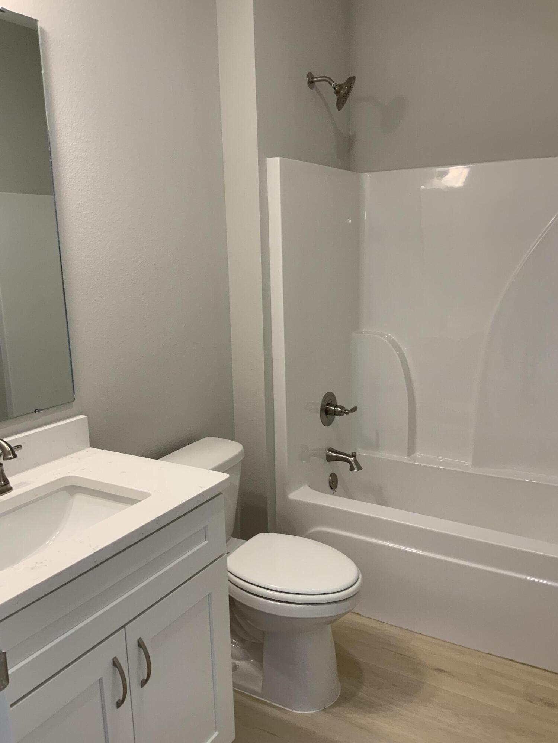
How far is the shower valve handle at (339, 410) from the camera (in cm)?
286.5
